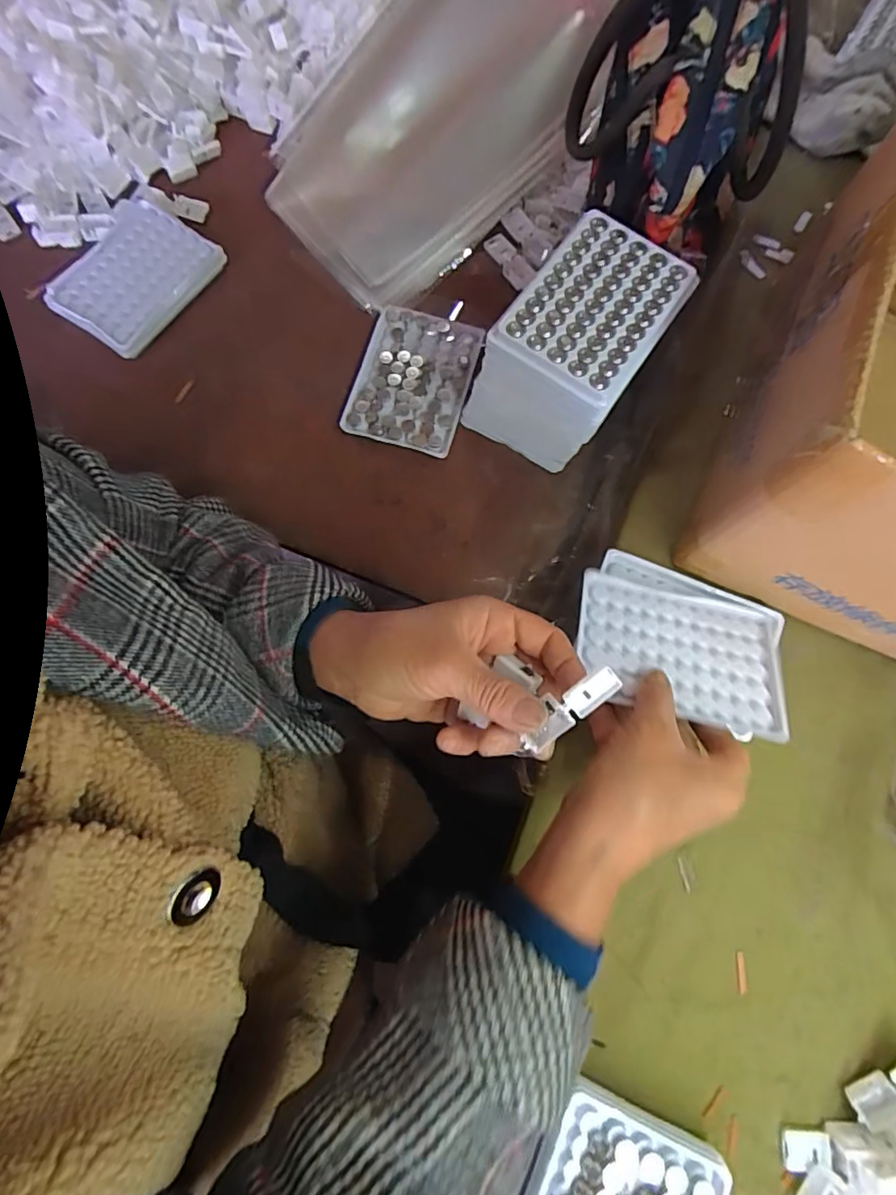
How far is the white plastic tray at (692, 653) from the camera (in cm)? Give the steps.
Endpoints: (579, 613), (784, 687)
Actual span ≈ 14.2 cm
Span in the image = √((784 - 579)² + (687 - 613)²) = 218 px
Focal length ≈ 550 px
Distance from the camera = focal length · actual span / span in the image = 550 · 14.2 / 218 = 35.8 cm
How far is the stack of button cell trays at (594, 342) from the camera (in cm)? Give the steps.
Endpoints: (640, 235), (495, 442)
Actual span ≈ 18.9 cm
Span in the image = √((640 - 495)² + (442 - 235)²) = 253 px
Distance from the camera = focal length · actual span / span in the image = 550 · 18.9 / 253 = 41.1 cm
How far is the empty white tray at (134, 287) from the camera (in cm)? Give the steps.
Endpoints: (183, 222), (86, 333)
Actual span ≈ 12.9 cm
Span in the image = √((183 - 86)² + (333 - 222)²) = 147 px
Distance from the camera = focal length · actual span / span in the image = 550 · 12.9 / 147 = 48.3 cm
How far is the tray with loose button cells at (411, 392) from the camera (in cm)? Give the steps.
Endpoints: (432, 315), (391, 445)
Actual span ≈ 11.6 cm
Span in the image = √((432 - 391)² + (445 - 315)²) = 136 px
Distance from the camera = focal length · actual span / span in the image = 550 · 11.6 / 136 = 46.9 cm
